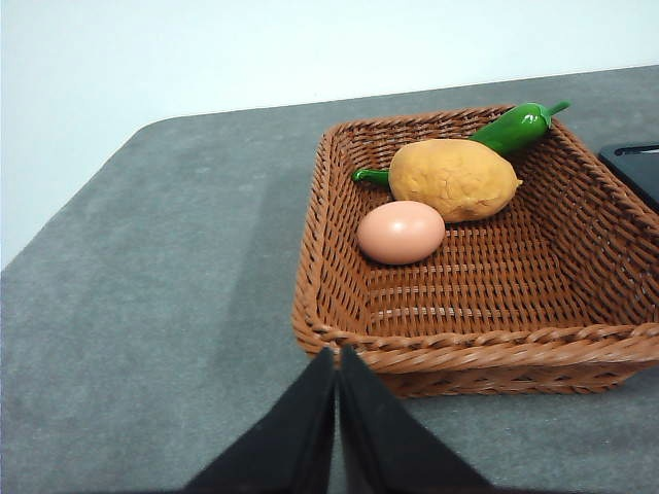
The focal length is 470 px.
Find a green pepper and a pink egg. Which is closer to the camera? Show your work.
Green pepper: at (515, 126), depth ≈ 37.1 cm
Pink egg: at (402, 232), depth ≈ 30.4 cm
Comparison: 30.4 < 37.1
Answer: pink egg
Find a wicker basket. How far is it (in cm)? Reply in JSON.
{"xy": [453, 355], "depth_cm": 19.2}
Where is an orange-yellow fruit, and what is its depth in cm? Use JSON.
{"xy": [453, 178], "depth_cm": 32.8}
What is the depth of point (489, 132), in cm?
38.6
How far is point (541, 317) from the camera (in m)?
0.277
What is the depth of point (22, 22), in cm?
62.8
